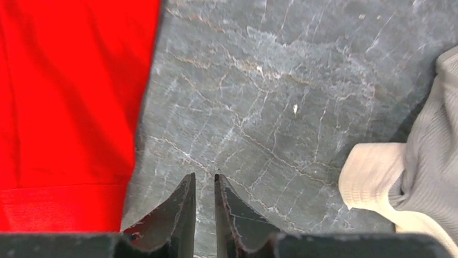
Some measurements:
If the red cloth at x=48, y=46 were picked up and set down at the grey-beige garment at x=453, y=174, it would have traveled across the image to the right.
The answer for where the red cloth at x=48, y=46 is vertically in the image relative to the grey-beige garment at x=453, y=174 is up.
